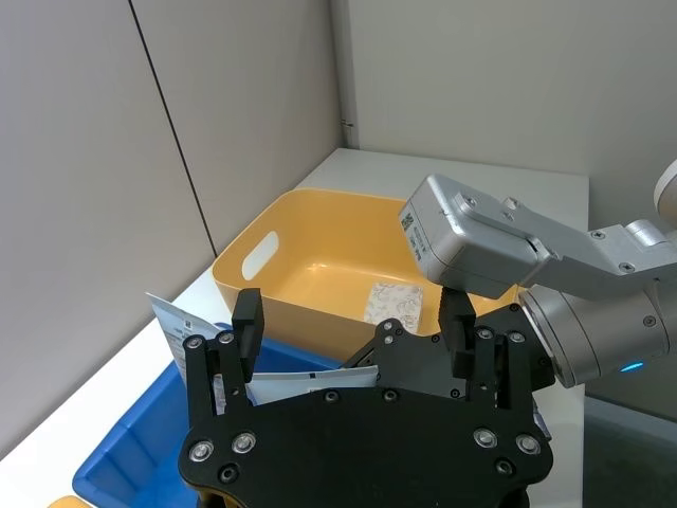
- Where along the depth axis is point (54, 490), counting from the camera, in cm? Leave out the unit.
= 36.0
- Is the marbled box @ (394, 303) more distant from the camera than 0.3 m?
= yes
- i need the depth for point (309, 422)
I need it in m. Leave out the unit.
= 0.108
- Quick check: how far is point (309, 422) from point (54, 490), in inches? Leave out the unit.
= 15.1
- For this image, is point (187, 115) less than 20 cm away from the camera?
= no
